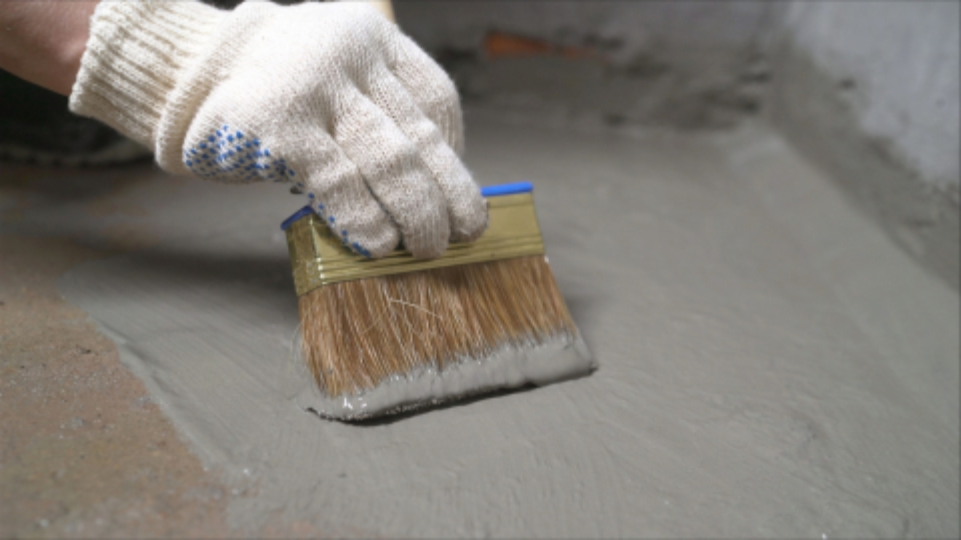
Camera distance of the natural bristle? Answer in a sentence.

From the viewpoint of this photo, the natural bristle is 50.1 centimetres away.

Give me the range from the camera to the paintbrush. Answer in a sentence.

The z-distance from the camera to the paintbrush is 50.3 centimetres.

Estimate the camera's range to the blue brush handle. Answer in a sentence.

The estimated depth of the blue brush handle from the camera is 53.2 centimetres.

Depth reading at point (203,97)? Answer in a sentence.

From the viewpoint of this photo, point (203,97) is 48.0 centimetres away.

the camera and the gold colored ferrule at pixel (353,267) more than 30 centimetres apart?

yep

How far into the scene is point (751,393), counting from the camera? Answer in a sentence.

The depth of point (751,393) is 53.3 centimetres.

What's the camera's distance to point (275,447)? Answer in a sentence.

In camera coordinates, point (275,447) has a depth of 43.9 centimetres.

